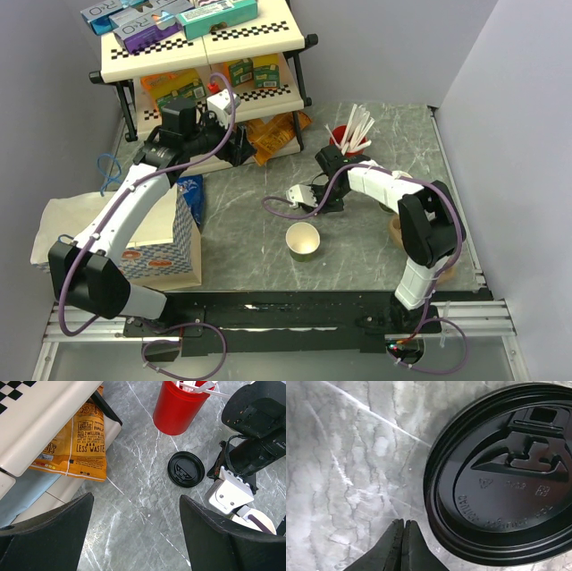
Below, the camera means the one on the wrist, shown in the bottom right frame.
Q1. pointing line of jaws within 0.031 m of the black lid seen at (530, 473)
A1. No.

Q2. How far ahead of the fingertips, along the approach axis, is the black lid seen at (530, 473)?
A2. 0.02 m.

